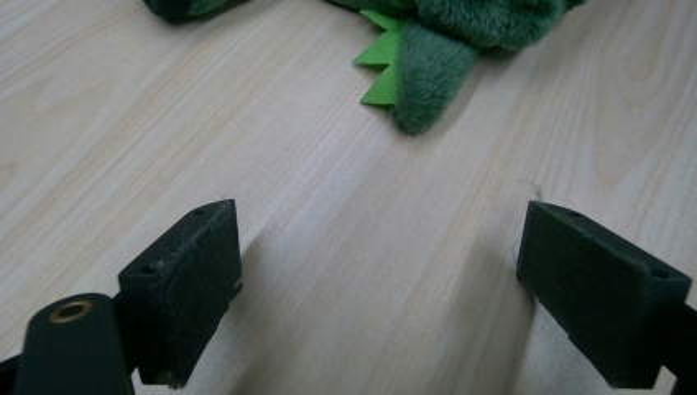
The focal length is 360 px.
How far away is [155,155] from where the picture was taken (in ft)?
0.394

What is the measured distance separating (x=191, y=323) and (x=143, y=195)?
66 millimetres

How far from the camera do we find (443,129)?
0.407ft

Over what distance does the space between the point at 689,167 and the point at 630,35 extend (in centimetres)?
6.1

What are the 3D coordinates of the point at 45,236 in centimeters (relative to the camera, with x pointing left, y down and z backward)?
(9.3, 1.2, -10.9)

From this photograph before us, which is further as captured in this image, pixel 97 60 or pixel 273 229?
pixel 97 60

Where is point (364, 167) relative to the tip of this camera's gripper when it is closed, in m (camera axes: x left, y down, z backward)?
(0.004, -0.018, -0.005)

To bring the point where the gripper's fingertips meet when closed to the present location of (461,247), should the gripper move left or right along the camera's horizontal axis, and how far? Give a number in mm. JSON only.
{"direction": "right", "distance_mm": 24}

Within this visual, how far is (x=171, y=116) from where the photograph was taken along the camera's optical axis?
4.99 inches

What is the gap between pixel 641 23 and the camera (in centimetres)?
14.5

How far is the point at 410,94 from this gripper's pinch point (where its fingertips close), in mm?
43

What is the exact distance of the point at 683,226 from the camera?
0.358 feet

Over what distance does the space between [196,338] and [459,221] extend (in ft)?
0.258

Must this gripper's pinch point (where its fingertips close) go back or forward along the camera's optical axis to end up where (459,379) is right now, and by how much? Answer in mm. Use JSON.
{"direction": "back", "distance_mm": 21}

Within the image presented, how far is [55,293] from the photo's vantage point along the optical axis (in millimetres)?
101

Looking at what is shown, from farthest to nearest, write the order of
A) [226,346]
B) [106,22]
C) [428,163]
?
[106,22] > [428,163] > [226,346]

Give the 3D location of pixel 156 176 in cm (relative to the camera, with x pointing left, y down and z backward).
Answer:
(6.3, -0.7, -11.7)

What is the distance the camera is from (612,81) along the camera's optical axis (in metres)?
0.133

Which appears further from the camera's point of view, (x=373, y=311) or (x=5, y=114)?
(x=5, y=114)

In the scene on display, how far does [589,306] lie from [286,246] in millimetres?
76

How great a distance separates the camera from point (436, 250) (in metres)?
0.106

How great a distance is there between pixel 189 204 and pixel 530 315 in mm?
106

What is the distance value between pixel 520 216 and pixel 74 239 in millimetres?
137

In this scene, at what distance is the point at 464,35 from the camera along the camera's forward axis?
0.120m

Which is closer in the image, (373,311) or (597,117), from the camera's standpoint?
(373,311)

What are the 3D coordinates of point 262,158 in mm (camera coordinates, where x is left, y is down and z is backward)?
(29, -13, -120)

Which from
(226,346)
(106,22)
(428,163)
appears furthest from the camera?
(106,22)
